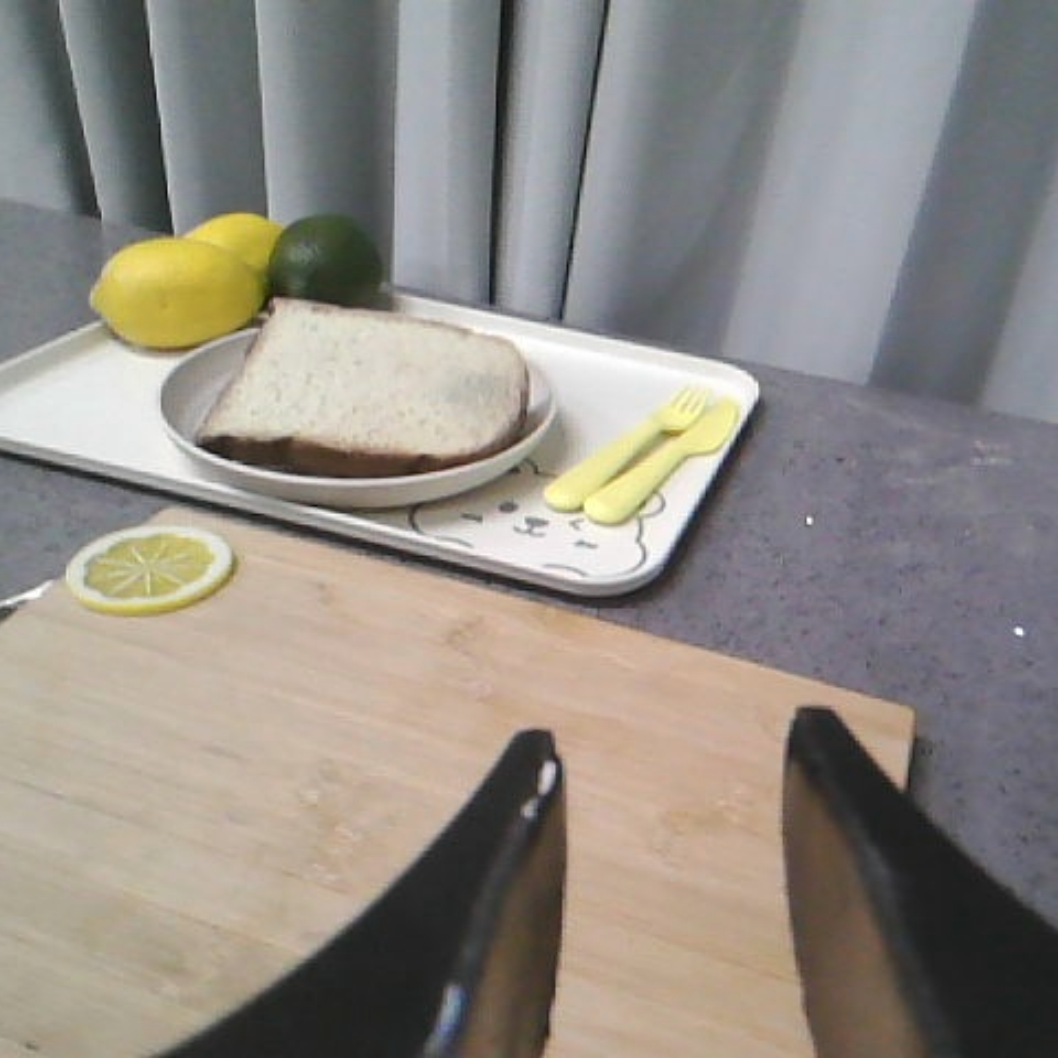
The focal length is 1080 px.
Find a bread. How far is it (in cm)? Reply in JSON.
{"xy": [340, 391], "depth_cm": 51.9}
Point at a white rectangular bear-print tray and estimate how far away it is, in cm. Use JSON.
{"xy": [76, 402], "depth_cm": 57.4}
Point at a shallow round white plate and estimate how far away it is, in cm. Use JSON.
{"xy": [197, 380], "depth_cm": 56.5}
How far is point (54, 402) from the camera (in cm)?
57.2
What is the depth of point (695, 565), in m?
0.51
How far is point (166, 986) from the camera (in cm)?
28.3
